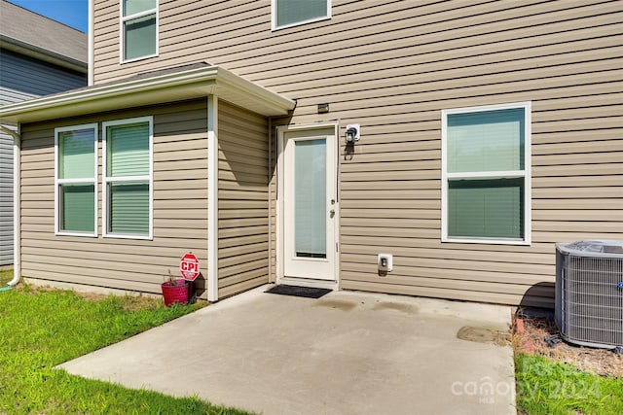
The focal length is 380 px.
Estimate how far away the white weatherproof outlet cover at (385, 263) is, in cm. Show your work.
Opposite edges: (384, 253), (384, 275)
Real size: about 26.6 cm
Size in the image = 275 - 253 = 22 px
Depth = focal length * real size / size in the image = 380 * 26.6 / 22 = 459.5 cm
